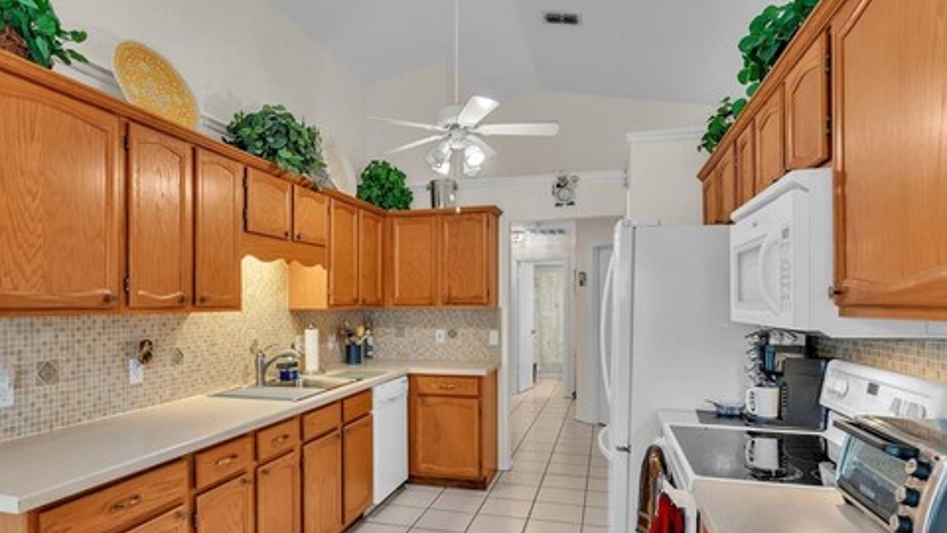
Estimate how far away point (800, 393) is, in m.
2.232
